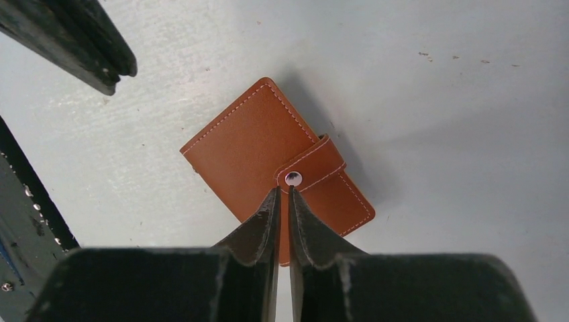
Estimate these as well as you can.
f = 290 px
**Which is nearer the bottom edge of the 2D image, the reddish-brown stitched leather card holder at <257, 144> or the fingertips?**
the fingertips

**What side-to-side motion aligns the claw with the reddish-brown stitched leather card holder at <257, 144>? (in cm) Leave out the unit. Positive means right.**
-1.5

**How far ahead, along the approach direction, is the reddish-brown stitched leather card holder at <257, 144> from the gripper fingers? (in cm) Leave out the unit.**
3.1

